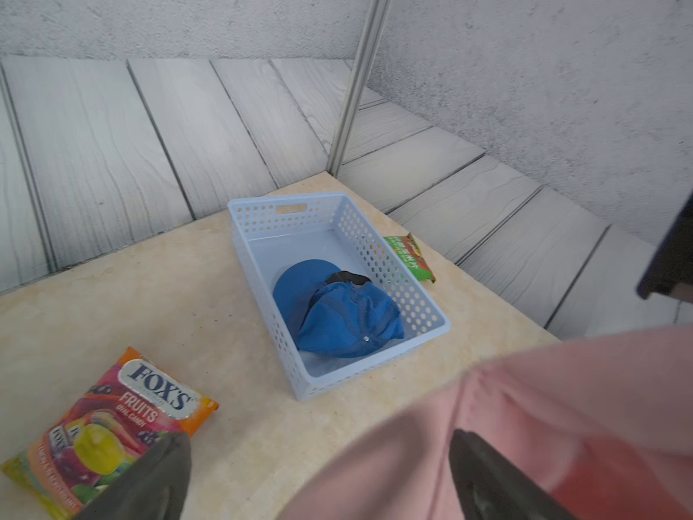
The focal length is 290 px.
I'd like the distance from the camera to the blue baseball cap seen at (x=339, y=315).
A) 174 cm
B) 85 cm
C) 42 cm
D) 20 cm
C
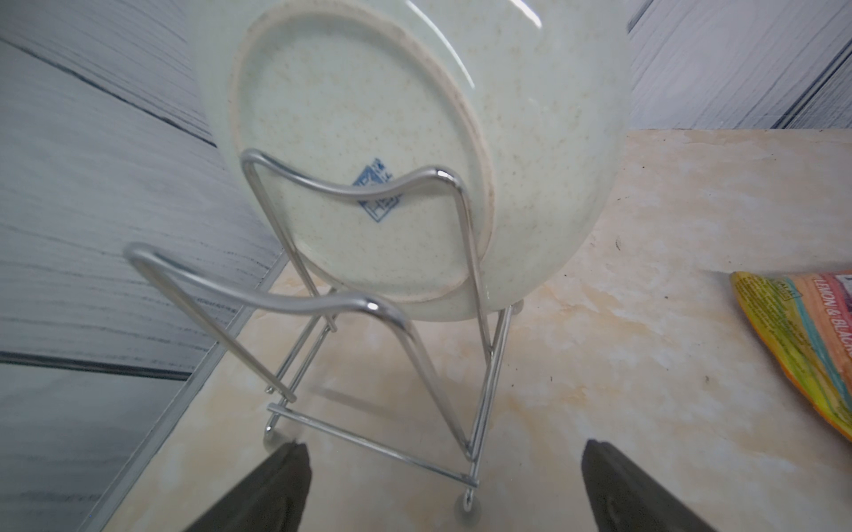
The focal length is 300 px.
I'd like the distance from the camera to the plate seen at (x=369, y=138).
A) 3 cm
B) 4 cm
C) 10 cm
D) 6 cm
C
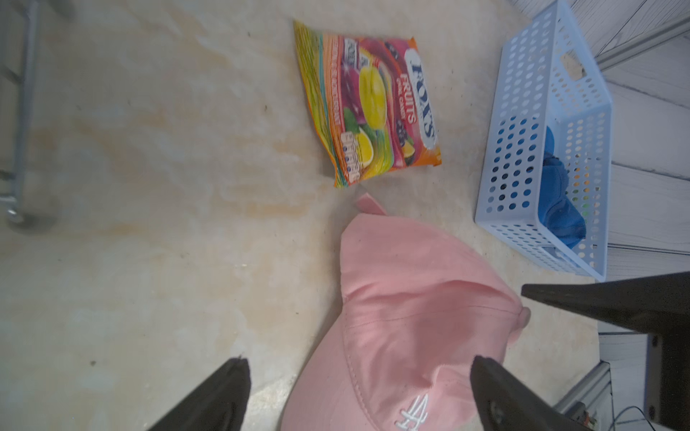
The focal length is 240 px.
I'd like the distance from the camera to the colourful candy bag seen at (x=374, y=109).
A) 10 cm
B) 22 cm
C) 48 cm
D) 5 cm
B
